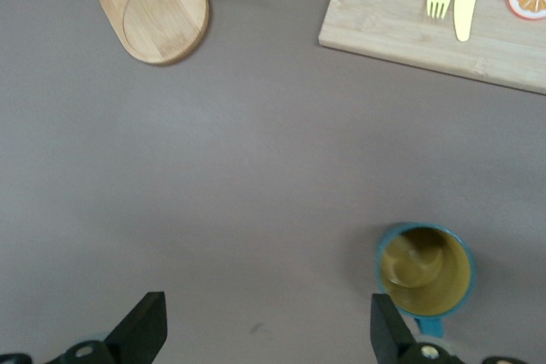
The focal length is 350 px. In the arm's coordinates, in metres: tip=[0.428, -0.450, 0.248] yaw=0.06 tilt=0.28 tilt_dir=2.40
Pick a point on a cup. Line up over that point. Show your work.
Cup: pixel (424, 262)
Going straight down, the gripper lands at: (325, 257)
Offset right in the picture ~ 0.110 m
Offset up in the picture ~ -0.005 m
Picture right, in the arm's axes = (cos(yaw), sin(yaw)) = (cos(0.06), sin(0.06)) = (0.998, 0.060)
Picture up, in the arm's axes = (-sin(yaw), cos(yaw)) = (-0.060, 0.998)
Move = offset right * picture right + offset up * picture up = 0.110 * (0.998, 0.060) + (-0.005) * (-0.060, 0.998) = (0.110, 0.002) m
New position = tip + move = (0.428, -0.450) + (0.110, 0.002) = (0.538, -0.448) m
Length of the move = sqrt(0.110**2 + 0.002**2) = 0.110 m
Lined up before moving (within 0.02 m)? 0.110 >= 0.02, so no
